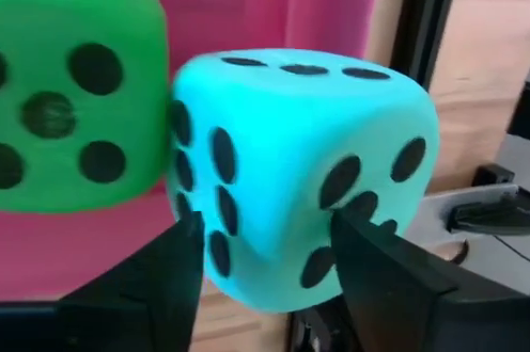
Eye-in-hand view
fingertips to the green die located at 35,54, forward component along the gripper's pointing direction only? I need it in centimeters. Approximately 1.7 cm.
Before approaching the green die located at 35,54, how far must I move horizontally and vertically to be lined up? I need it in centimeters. Left: 7.5 cm; up: 5.2 cm.
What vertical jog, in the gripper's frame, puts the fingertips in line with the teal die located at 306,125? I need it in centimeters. Up: 3.5 cm.
